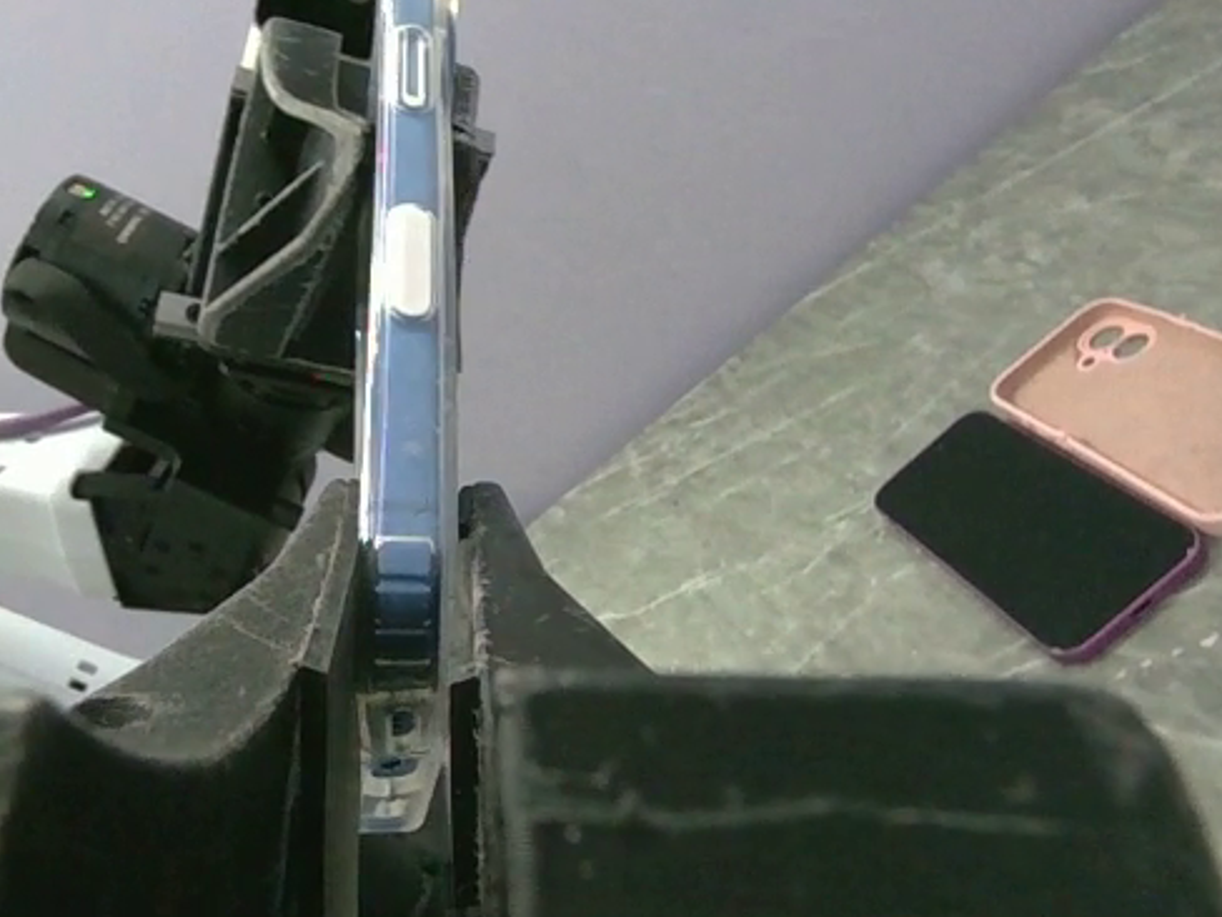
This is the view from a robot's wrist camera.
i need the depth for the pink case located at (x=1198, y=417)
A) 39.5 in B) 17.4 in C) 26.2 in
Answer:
B) 17.4 in
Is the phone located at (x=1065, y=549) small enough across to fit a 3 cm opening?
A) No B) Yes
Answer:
A) No
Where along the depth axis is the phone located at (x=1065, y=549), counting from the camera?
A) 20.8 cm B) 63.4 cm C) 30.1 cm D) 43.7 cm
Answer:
D) 43.7 cm
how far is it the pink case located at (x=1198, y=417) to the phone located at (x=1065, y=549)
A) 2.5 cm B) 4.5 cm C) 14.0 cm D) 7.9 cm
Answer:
D) 7.9 cm
